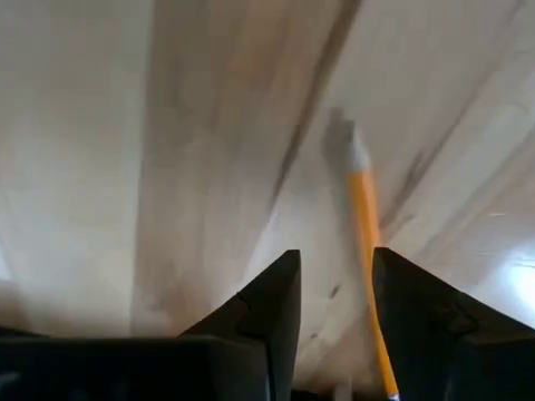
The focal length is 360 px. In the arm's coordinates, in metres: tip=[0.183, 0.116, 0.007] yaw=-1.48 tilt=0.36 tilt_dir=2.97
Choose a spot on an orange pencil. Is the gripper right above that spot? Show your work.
Orange pencil: pixel (365, 227)
Where the gripper would land: (343, 227)
Error right in the picture ≈ 0.007 m
Error up in the picture ≈ 0.000 m
Picture right, in the arm's axes = (cos(yaw), sin(yaw)) = (cos(-1.48), sin(-1.48)) = (0.091, -0.996)
Picture up, in the arm's axes = (-sin(yaw), cos(yaw)) = (0.996, 0.091)
Move = error right × picture right + error up × picture up = 0.007 × (0.091, -0.996) + 0.000 × (0.996, 0.091) = (0.001, -0.007) m
Target = tip + move = (0.183, 0.116) + (0.001, -0.007) = (0.184, 0.109) m
Length of the move = √(0.001² + (-0.007)²) = 0.007 m
Lined up (within 0.02 m)? 0.007 < 0.02, so yes
